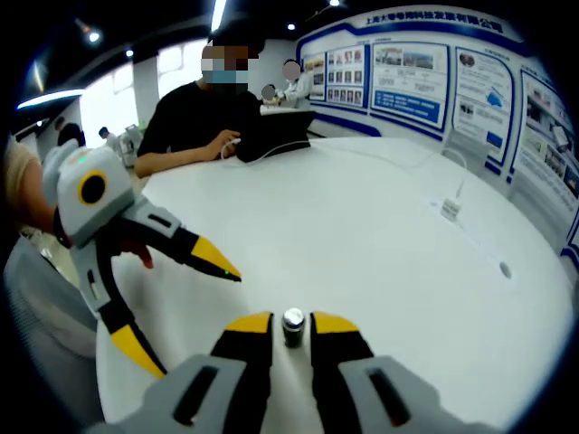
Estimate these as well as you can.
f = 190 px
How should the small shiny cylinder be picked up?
Center the jaws on either side of it and close them gently so it doesn't slip or tip over.

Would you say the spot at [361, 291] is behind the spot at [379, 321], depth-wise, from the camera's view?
Yes.

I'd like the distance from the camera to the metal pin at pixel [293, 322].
10.6 centimeters from the camera.

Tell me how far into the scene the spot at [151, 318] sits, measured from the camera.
Depth: 14.3 centimeters.

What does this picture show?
A fisheye view of a white table with yellow-tipped grippers over it, a person in a dark top seated at a laptop-like dark device, and blue-and-white posters on the wall.

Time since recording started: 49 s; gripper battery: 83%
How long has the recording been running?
It has been running for 49 seconds.

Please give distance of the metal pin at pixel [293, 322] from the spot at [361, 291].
They're about 10.3 centimeters apart.

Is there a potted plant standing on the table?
No, there isn't.

